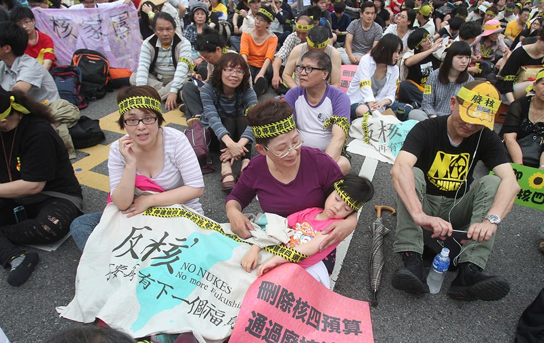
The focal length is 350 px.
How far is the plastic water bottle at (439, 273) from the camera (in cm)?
277.3
